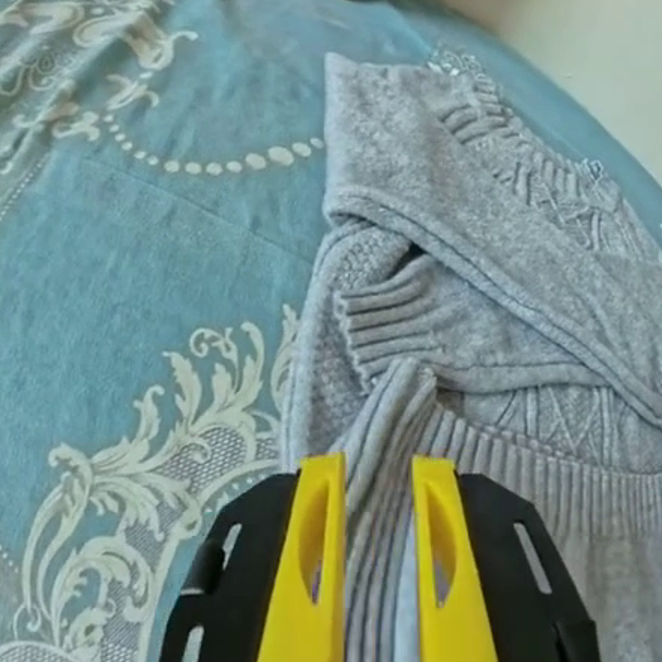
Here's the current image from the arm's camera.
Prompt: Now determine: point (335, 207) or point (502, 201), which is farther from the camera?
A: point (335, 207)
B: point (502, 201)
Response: B

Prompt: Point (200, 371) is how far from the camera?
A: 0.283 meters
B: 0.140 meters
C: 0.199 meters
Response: A

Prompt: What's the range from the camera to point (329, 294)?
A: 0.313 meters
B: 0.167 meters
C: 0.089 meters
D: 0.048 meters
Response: A

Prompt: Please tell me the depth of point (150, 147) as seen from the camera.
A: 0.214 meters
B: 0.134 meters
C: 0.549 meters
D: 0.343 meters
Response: D

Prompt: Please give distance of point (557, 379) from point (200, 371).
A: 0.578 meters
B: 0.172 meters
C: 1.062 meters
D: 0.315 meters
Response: D

